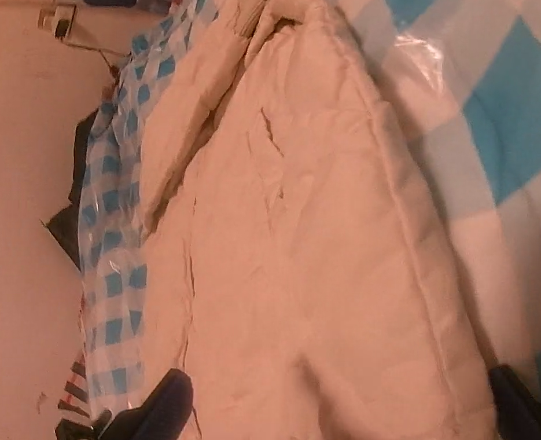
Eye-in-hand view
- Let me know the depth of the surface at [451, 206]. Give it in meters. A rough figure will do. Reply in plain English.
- The surface at [451, 206] appears at a camera distance of 0.12 meters.
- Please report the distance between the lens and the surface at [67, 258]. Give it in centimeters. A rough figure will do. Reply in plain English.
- The distance from the camera to the surface at [67, 258] is 99 centimeters.
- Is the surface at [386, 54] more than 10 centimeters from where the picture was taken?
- Yes.
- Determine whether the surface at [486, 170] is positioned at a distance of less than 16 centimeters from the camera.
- Yes.
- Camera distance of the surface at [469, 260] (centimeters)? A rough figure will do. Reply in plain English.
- In this image, the depth of the surface at [469, 260] is roughly 11 centimeters.
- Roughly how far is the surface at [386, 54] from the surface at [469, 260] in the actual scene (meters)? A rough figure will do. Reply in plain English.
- As the crow flies, the surface at [386, 54] to the surface at [469, 260] is 0.12 meters.
